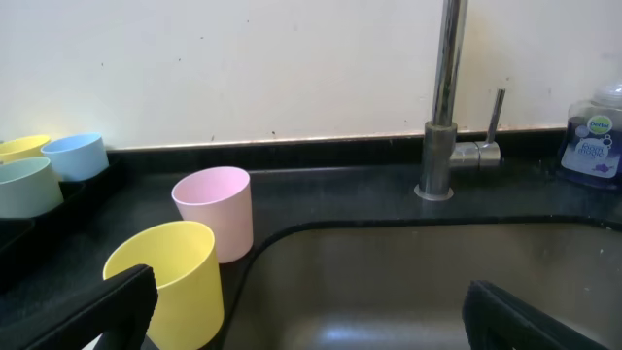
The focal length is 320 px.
1. Compared with the left side of the image, does the right side show more or less of the black tray seen at (31, 236)?
less
2. If you're looking at the tap in the image and want to look at the yellow cup seen at (171, 247) next, which way do you shift your gaze, left or right?
left
3. Is the gripper's horizontal pixel coordinate larger or smaller than the tap's, when x is measured from the right edge of the camera image?
larger
4. From the camera's view, to which side is the gripper displaced from the yellow cup seen at (171, 247), left or right?
right
5. Suppose two copies of the black tray seen at (31, 236) slid sideways at the same speed in opposite directions. Which way, left or right, is the one that exits the photo first going?
left
